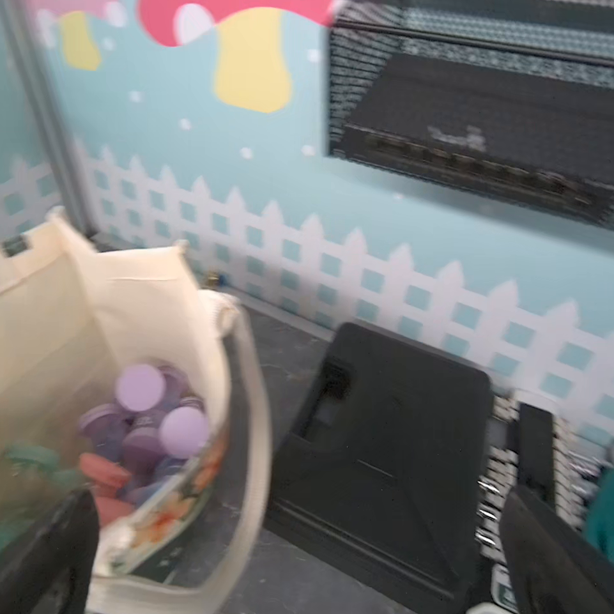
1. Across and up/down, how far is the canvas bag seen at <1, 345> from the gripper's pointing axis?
Left 23.1 cm and down 10.1 cm
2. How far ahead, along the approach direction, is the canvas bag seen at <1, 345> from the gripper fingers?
Around 20.7 cm
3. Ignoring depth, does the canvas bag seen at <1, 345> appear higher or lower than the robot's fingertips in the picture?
Higher
